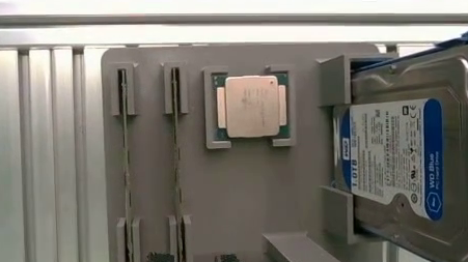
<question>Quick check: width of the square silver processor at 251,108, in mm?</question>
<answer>44 mm</answer>
